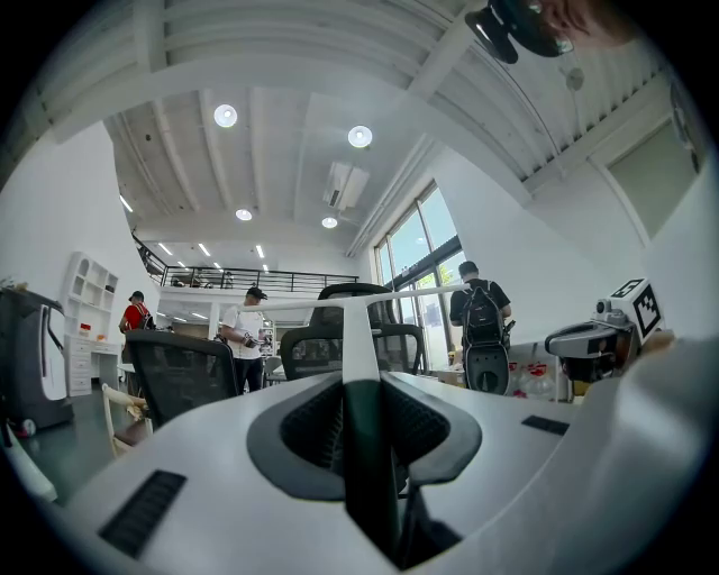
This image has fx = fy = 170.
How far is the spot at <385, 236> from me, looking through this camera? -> Around 544.8 centimetres
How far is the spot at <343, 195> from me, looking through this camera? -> Around 457.0 centimetres
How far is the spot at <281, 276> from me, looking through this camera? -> Around 579.6 centimetres
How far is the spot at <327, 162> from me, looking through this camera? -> Around 400.8 centimetres
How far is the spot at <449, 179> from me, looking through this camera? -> Around 271.0 centimetres
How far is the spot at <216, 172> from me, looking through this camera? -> Around 362.9 centimetres
